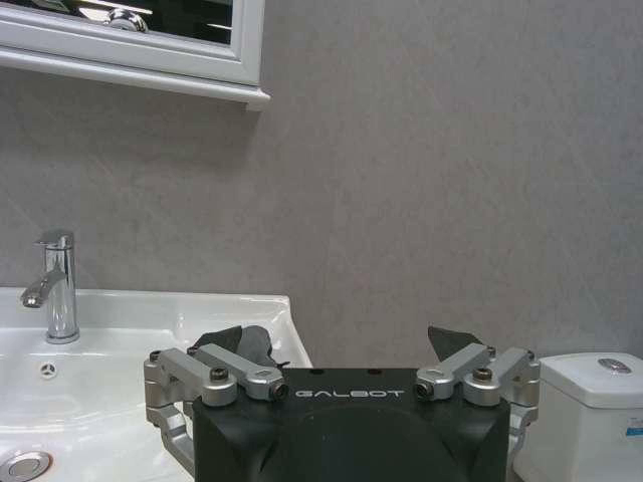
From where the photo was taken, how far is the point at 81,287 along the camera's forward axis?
2.408 ft

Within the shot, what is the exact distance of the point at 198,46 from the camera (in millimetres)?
608

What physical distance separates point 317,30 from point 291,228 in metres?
0.388

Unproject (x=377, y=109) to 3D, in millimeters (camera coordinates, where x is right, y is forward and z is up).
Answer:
(124, 807, 279)

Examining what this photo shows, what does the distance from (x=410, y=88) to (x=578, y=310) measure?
75.4 centimetres

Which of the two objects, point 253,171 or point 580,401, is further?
point 580,401

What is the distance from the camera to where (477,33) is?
2.716ft

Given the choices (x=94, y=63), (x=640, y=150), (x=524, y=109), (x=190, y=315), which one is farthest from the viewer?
(x=640, y=150)

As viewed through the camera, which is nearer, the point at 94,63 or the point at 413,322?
the point at 94,63

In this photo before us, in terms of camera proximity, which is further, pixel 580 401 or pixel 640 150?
pixel 640 150

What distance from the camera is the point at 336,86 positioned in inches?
30.59

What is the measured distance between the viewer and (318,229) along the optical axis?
2.719ft

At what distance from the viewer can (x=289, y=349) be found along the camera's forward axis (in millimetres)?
685

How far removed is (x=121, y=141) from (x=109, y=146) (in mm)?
23

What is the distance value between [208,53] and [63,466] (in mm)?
659

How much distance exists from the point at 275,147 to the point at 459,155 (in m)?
0.414

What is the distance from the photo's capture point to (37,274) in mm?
710

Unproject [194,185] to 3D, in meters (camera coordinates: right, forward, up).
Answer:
(-0.235, 0.748, 0.114)

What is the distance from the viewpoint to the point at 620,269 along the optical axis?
1.054 meters

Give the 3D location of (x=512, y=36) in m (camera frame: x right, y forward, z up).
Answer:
(0.430, 0.849, 0.458)

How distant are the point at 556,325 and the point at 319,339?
2.137 ft

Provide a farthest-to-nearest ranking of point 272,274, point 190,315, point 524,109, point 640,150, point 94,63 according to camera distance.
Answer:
point 640,150 > point 524,109 > point 272,274 > point 190,315 > point 94,63

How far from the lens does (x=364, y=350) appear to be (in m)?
0.916
